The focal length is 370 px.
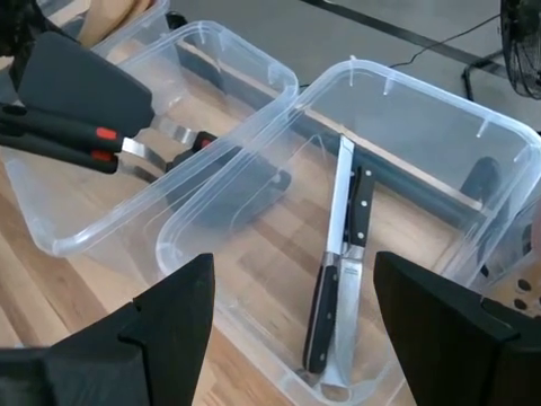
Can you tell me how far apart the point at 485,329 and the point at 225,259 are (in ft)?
1.21

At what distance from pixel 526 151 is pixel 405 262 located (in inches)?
9.30

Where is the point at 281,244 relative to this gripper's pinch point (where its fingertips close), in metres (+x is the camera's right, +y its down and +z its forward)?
(0.003, 0.029, 0.309)

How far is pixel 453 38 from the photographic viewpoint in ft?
5.98

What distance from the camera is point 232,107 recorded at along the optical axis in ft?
1.76

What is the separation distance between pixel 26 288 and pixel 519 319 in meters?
0.51

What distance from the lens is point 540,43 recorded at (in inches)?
49.45

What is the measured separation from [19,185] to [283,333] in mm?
279

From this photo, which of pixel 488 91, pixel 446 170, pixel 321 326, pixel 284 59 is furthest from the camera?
pixel 284 59

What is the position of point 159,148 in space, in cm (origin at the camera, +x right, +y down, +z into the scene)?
(-13.2, -6.5, 43.1)

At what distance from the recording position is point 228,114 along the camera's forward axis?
0.53m

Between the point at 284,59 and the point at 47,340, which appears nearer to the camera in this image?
the point at 47,340

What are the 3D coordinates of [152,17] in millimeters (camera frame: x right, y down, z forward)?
(-140, -220, 428)

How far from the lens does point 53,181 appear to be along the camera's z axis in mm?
516

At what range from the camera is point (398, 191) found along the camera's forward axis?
0.43 metres

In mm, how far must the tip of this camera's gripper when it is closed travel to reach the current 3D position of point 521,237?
182

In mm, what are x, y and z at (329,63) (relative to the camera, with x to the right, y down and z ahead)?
(300, -707, 1850)

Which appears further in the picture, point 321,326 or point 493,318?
point 321,326

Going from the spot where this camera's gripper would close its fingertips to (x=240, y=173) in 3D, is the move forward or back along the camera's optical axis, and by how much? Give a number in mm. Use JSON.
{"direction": "forward", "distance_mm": 189}

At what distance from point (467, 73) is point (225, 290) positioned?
173.7 cm

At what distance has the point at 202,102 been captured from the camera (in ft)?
1.82

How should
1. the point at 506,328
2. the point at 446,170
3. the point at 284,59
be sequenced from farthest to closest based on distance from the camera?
1. the point at 284,59
2. the point at 446,170
3. the point at 506,328

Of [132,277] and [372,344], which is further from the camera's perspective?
[132,277]

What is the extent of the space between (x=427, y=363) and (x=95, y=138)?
0.37 m

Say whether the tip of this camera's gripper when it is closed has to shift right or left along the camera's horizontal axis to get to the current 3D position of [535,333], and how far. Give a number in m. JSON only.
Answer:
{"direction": "right", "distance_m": 0.035}

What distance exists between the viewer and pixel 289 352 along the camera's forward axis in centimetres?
35.6

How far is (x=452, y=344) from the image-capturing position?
70 mm
